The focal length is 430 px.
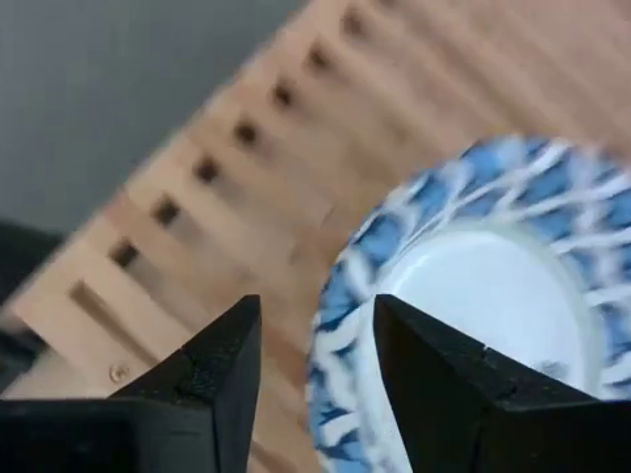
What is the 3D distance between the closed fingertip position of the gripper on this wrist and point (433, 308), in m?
0.060

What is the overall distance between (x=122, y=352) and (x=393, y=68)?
19.4 centimetres

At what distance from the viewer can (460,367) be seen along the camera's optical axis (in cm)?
6.9

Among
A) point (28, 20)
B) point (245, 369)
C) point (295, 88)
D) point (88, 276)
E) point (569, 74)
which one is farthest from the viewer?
point (28, 20)

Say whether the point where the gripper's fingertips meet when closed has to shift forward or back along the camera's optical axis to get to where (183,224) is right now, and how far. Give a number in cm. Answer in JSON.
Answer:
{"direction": "forward", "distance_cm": 8.6}

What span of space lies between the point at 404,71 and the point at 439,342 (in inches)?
7.25

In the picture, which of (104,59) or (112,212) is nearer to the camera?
(112,212)

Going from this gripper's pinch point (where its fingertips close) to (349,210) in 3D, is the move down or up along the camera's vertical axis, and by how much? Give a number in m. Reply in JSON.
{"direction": "up", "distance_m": 0.033}

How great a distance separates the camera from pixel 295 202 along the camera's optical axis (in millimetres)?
209

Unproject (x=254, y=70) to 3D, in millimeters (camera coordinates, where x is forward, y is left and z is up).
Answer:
(208, 30, 82)

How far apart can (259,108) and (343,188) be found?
57mm

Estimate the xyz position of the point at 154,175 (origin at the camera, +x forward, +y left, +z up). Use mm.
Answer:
(194, 76, 29)

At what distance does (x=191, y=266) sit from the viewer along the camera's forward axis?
0.195 meters

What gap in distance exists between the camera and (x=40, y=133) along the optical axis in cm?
94.0

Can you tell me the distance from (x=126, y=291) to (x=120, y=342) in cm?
2.3

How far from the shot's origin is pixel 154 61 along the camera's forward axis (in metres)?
1.011

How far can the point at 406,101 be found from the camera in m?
0.226

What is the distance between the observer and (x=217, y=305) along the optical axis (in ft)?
0.644

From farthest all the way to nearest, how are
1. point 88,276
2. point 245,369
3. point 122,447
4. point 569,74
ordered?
point 569,74 > point 88,276 > point 245,369 > point 122,447

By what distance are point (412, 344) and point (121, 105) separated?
1.073 m

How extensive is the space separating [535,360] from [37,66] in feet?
3.857

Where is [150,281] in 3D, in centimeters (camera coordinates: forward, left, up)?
(19.1, 7.6, -2.1)

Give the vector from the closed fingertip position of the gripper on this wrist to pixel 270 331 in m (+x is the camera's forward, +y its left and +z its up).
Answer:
(0.091, 0.023, -0.025)

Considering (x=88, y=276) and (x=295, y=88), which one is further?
(x=295, y=88)

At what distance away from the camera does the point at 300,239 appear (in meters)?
0.208

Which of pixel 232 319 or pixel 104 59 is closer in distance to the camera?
pixel 232 319

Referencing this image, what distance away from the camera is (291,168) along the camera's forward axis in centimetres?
21.0
